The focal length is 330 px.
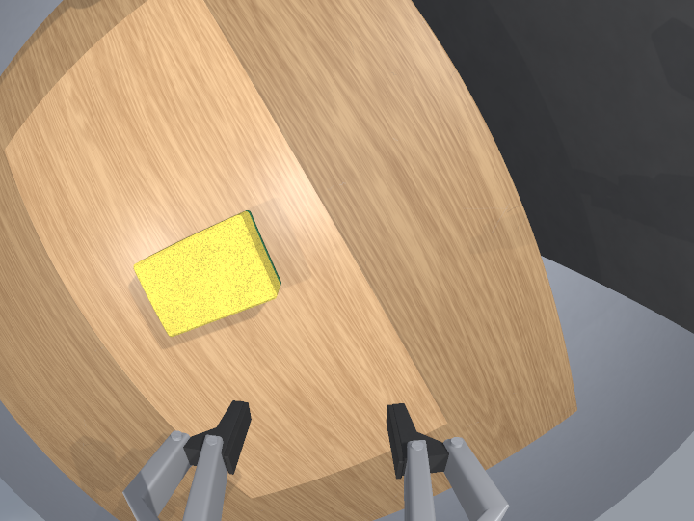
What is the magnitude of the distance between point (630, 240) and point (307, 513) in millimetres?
653

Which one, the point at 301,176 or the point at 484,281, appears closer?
the point at 301,176

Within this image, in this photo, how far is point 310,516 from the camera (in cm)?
38.0

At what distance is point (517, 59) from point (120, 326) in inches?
26.65

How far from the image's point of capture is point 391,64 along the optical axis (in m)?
0.24

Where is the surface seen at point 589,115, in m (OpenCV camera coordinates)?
(0.355, -0.212, 0.365)

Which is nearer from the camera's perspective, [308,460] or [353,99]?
[353,99]

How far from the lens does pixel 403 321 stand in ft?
0.99

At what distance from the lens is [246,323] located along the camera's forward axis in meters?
0.29

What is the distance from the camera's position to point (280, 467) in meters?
0.34

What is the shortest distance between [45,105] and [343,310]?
37.6 centimetres

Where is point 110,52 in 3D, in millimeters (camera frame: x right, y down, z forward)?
(-221, -194, 212)

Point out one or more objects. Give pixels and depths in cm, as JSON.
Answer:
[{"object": "sponge", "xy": [209, 275], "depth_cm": 24.2}]

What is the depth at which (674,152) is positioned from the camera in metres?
0.25

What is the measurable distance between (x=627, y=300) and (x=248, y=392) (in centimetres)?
200.6

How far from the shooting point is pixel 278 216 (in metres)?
0.27

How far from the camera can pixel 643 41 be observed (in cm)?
20.1

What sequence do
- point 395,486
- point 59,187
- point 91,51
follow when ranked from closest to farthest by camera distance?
point 91,51 → point 59,187 → point 395,486
